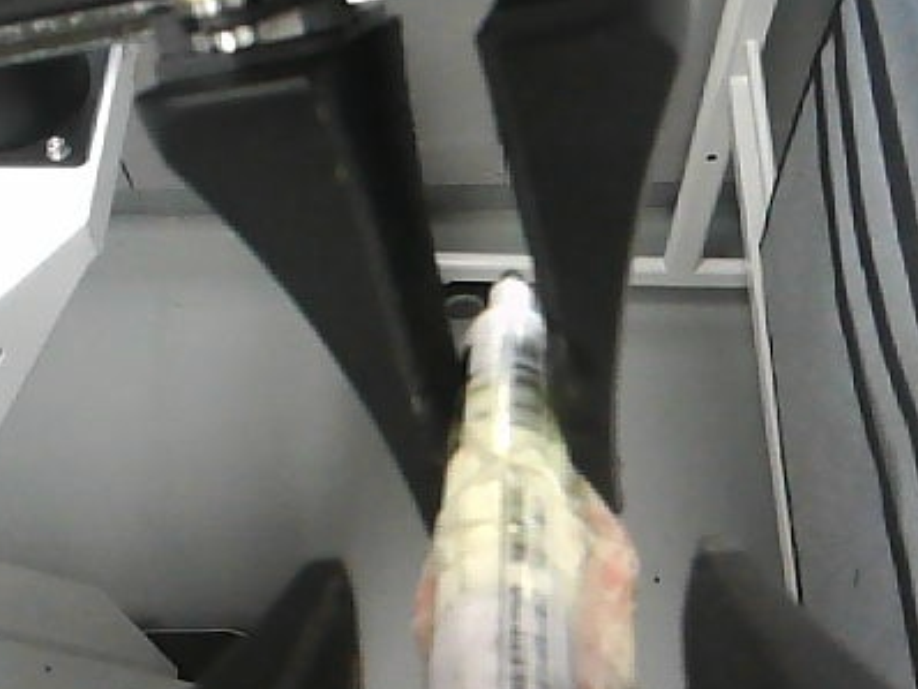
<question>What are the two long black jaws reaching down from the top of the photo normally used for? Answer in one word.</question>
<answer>Gripping</answer>
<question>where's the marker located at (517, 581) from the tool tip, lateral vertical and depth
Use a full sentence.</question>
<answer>The arm brings its fingertips to the marker located at (517, 581) by translating the gripper 0.2 cm left, 1.1 cm up and 0.7 cm back.</answer>
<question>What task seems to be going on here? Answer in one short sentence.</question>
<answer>A pen-like item seems to be passing between a person's hand and the gripper.</answer>
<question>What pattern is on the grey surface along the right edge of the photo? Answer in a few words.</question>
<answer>Long black stripes</answer>
